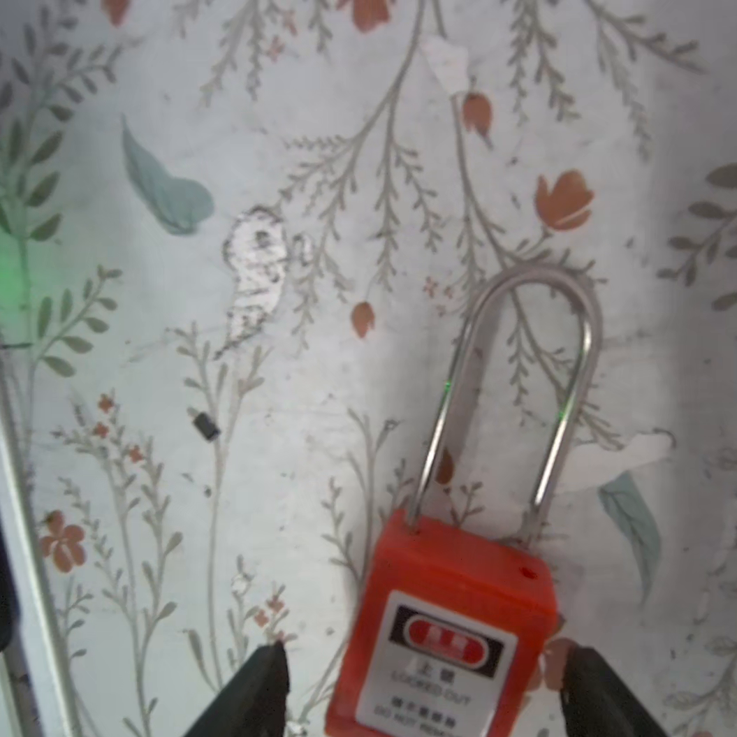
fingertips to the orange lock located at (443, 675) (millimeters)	6
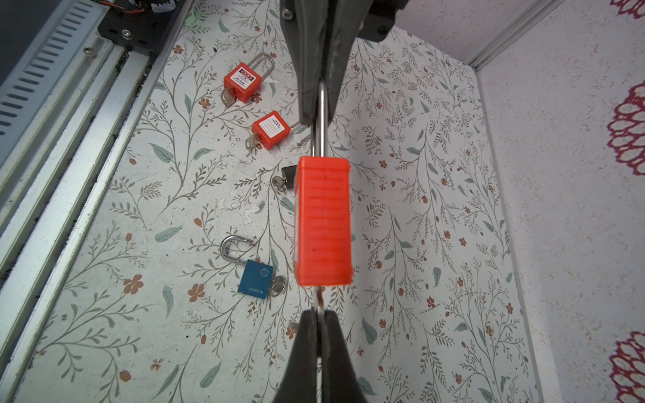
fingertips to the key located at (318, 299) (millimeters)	13
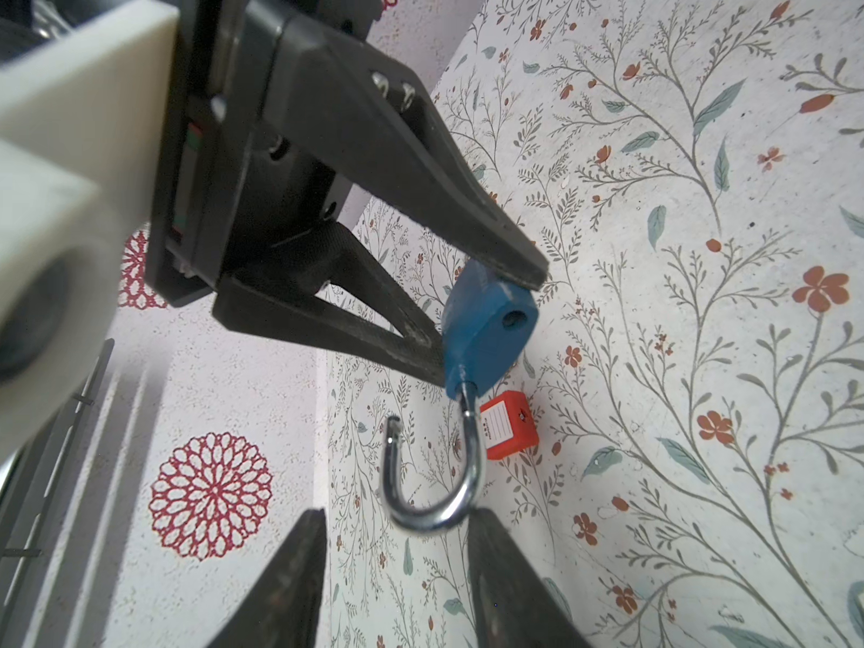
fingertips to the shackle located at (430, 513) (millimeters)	15
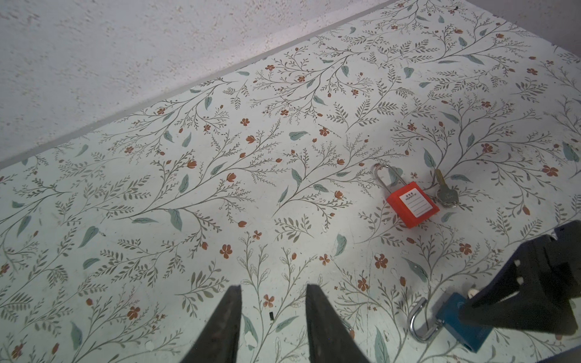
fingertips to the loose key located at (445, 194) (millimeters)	301
